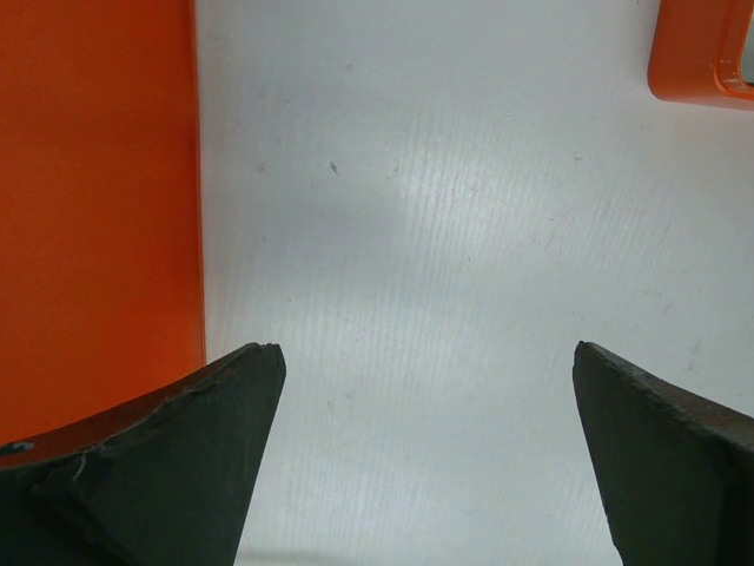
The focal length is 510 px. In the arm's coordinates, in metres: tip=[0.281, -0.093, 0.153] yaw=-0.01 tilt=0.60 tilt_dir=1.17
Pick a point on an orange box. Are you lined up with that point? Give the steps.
Orange box: at (63, 277)
Spot straight below the gripper: (363, 247)
Offset right in the image ≈ -0.142 m
Offset up in the image ≈ -0.007 m
Image right, in the arm's axes = (cos(yaw), sin(yaw)) = (cos(-0.01), sin(-0.01)) = (1.000, -0.010)
Image up, in the arm's axes = (-sin(yaw), cos(yaw)) = (0.010, 1.000)
Move = offset right × image right + offset up × image up = -0.142 × (1.000, -0.010) + (-0.007) × (0.010, 1.000) = (-0.142, -0.006) m
Target = tip + move = (0.281, -0.093) + (-0.142, -0.006) = (0.139, -0.099) m
Length of the move = √((-0.142)² + (-0.006)²) = 0.142 m
Lined up (within 0.02 m)? 0.142 ≥ 0.02, so no
